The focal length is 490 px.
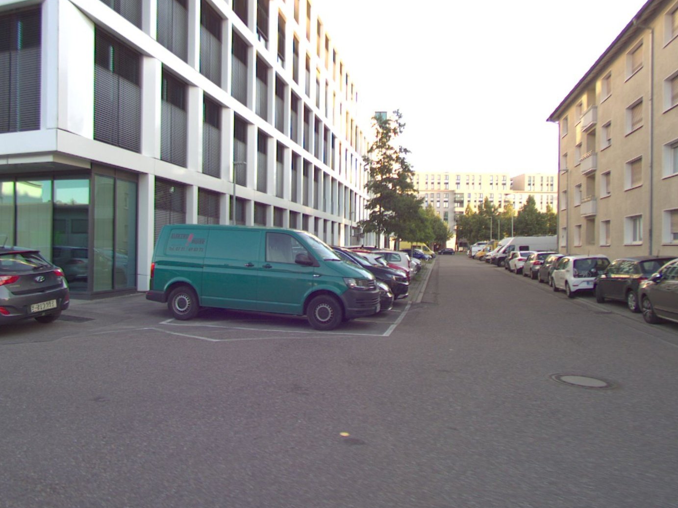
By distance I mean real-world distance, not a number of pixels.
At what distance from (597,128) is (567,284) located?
53.4 feet

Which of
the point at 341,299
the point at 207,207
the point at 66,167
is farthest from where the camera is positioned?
the point at 207,207

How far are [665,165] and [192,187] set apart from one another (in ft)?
64.9

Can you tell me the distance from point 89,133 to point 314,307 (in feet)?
23.9

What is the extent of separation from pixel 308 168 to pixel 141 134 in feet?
62.3

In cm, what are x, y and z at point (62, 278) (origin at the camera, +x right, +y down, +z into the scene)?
(-499, 44, 854)

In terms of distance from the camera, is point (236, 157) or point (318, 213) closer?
point (236, 157)

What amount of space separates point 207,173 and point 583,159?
2533 centimetres

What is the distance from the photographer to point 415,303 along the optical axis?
15.5m

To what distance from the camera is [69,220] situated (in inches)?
1283

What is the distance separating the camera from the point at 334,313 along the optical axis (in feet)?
29.9

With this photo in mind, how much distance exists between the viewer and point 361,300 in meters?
9.18

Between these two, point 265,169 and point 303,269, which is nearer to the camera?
point 303,269

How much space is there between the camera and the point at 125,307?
10810 millimetres

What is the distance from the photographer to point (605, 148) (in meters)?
29.2

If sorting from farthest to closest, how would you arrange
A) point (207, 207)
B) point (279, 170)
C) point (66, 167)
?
point (279, 170)
point (207, 207)
point (66, 167)

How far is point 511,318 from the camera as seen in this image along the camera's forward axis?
38.7 ft

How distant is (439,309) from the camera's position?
45.8 feet

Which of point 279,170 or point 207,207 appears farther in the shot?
point 279,170

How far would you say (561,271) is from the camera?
19449 mm

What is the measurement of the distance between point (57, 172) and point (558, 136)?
37792 mm

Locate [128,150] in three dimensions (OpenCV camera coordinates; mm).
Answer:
(-5707, -2713, 12802)

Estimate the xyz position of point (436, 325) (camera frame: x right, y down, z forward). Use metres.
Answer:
(2.03, 1.44, 10.47)
